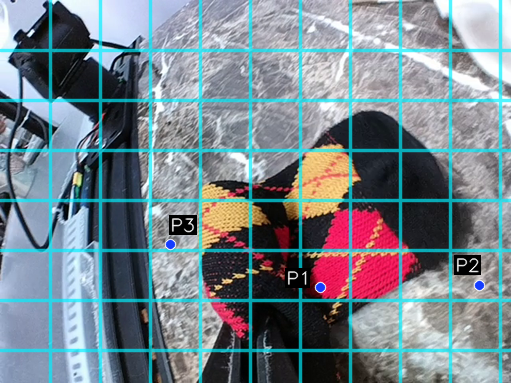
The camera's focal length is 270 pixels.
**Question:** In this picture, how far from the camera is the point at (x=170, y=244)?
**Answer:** Depth: 0.152 m.

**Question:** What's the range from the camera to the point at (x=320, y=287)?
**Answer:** Somewhere near 0.090 m.

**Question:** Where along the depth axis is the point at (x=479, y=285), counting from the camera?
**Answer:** Somewhere near 0.066 m.

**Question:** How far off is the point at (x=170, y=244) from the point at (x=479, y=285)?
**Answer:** Best guess: 0.150 m.

